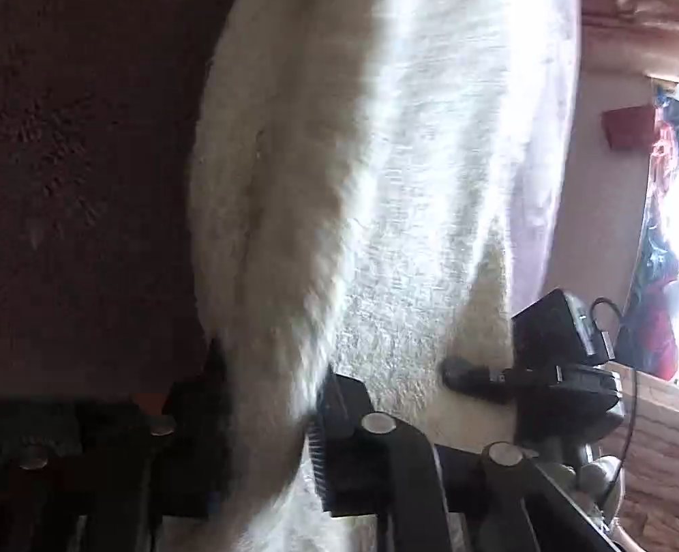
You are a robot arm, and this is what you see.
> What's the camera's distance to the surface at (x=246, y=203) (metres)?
0.100 m
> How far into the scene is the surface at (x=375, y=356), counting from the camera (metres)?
0.169 m
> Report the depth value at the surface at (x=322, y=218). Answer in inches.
3.5 in
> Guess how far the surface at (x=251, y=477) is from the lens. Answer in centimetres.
8.6 cm
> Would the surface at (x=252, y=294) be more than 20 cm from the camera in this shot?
No
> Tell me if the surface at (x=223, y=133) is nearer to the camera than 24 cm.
Yes
